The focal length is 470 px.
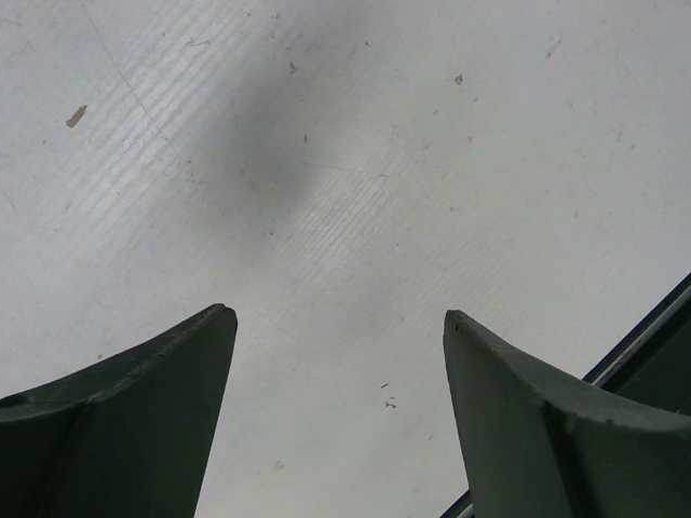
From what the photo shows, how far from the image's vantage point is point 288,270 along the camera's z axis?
26.0 centimetres

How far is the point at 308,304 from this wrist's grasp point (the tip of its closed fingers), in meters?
0.12

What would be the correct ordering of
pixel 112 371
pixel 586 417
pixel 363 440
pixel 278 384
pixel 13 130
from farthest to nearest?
pixel 363 440
pixel 278 384
pixel 13 130
pixel 112 371
pixel 586 417

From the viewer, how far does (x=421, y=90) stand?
0.24 metres

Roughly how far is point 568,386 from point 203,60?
0.20m

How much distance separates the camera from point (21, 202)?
0.22m

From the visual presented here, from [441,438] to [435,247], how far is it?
14.4cm

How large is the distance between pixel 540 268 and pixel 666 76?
13.2 cm

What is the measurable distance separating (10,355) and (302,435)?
170mm

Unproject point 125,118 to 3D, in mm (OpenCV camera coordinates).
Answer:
(-102, -65, 217)

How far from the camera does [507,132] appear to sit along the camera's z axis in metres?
0.26

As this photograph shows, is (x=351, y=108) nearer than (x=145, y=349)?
No

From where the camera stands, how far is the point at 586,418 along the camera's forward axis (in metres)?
0.06

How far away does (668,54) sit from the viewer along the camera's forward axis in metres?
0.26

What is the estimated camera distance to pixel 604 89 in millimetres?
262

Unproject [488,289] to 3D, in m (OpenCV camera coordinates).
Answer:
(0.090, 0.019, 0.292)

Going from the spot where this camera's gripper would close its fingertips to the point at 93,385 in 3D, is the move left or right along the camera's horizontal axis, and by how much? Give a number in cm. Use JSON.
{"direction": "left", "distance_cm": 4.2}

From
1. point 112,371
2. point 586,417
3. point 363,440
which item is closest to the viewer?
point 586,417

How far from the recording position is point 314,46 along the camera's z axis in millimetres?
224

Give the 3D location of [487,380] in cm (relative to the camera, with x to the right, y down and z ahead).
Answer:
(3.0, 2.6, 9.8)

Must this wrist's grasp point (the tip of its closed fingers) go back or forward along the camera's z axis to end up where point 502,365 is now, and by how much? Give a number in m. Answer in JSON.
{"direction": "back", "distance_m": 0.056}

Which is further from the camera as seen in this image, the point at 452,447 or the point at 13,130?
the point at 452,447

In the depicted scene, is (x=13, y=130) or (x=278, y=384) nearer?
(x=13, y=130)

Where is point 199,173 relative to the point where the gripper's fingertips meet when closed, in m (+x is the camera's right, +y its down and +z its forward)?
(-0.069, -0.061, 0.083)

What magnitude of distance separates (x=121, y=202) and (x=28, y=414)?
0.19 meters

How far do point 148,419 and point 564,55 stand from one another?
26.5 cm

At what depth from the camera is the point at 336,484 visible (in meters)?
0.32
